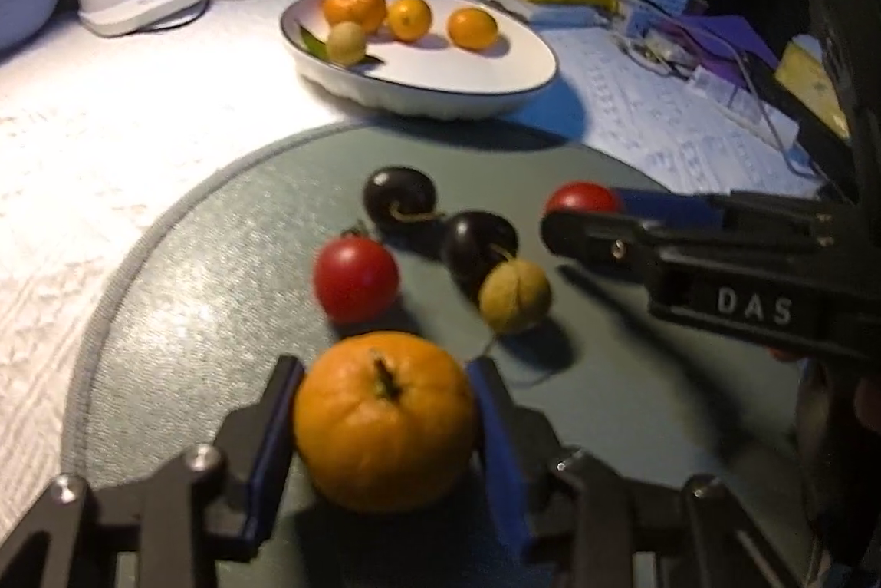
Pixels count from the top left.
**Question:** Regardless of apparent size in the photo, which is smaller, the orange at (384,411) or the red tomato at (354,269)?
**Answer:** The red tomato

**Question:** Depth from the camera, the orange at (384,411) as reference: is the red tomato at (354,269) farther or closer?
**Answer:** Farther

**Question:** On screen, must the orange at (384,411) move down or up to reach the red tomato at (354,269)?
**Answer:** Up

